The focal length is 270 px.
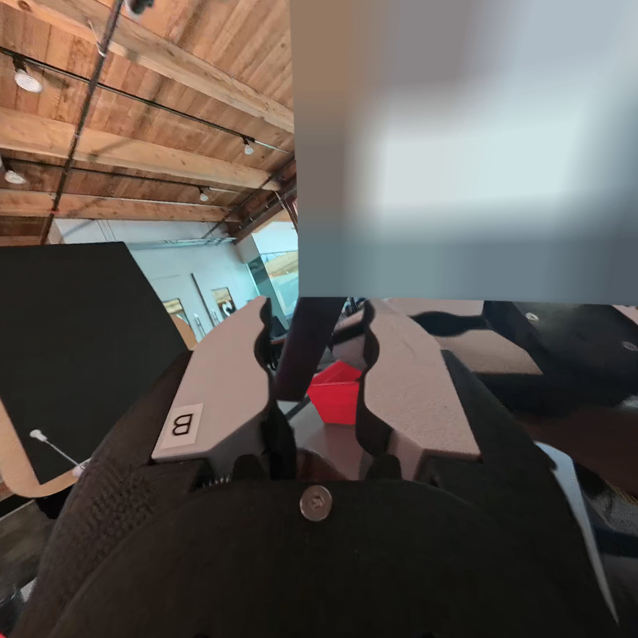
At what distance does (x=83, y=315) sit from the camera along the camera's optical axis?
530 millimetres

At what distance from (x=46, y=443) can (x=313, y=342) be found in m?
0.54

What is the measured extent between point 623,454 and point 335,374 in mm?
578

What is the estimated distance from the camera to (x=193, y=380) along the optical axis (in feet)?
0.28

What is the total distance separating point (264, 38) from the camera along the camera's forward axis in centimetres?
252.8

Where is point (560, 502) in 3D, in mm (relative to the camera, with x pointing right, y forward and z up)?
(47, 52, -36)

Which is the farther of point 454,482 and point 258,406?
point 258,406

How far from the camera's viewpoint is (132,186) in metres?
3.86

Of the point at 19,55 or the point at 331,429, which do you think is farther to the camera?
the point at 19,55

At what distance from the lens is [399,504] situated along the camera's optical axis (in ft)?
0.16

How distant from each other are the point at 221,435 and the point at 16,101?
3844 millimetres

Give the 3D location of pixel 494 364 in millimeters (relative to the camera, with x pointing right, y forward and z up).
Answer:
(78, 119, -20)

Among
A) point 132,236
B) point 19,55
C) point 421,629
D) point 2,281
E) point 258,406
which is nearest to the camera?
point 421,629

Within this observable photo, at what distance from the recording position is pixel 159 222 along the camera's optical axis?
491.2 cm

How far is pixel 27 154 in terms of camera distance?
274.1 centimetres

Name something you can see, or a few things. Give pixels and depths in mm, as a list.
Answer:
- black board (69, 345): 491 mm
- red bin (336, 397): 562 mm
- hub (303, 345): 135 mm

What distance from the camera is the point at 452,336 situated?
5.10 inches

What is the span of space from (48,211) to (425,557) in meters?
4.93
